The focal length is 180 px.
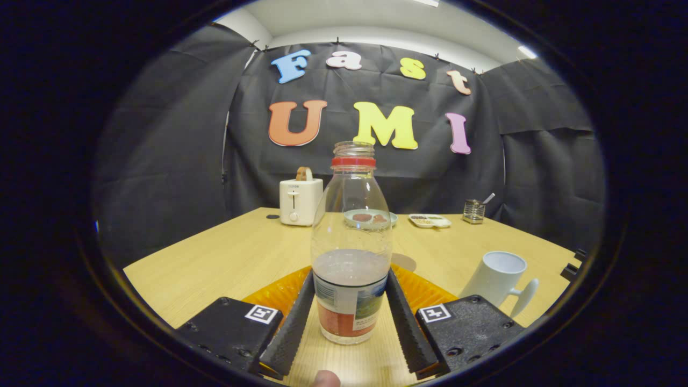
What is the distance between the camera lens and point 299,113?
0.79m

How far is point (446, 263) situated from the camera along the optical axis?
0.33 metres

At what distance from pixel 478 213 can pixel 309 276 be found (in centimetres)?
77.3

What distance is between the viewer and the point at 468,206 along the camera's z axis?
66.3 centimetres

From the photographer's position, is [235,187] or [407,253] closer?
[407,253]

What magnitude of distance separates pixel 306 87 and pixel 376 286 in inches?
42.50

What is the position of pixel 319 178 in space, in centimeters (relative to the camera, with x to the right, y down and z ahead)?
(-13.8, -11.8, 81.2)

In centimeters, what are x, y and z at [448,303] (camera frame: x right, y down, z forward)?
(5.4, 6.4, 6.8)

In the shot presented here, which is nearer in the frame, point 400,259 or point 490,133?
point 400,259

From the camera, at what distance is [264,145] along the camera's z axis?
31.08 inches

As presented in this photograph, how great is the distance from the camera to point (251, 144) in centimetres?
77.3

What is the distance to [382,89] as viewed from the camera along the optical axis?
2.676 ft

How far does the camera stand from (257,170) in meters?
0.80

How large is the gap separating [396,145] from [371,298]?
854 millimetres

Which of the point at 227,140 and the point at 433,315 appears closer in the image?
the point at 433,315

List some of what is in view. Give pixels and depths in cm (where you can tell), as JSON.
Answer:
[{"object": "bottle", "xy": [350, 258], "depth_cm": 10.2}, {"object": "white cup", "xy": [497, 277]}, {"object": "orange ribbed coaster", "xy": [269, 294], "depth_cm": 9.1}, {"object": "small white tray", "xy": [429, 220], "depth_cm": 62.5}, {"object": "white toaster", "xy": [299, 201], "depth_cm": 53.3}, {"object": "round plate", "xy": [370, 217], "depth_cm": 10.5}]

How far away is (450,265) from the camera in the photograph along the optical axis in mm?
321

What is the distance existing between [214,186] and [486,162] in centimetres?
160.9
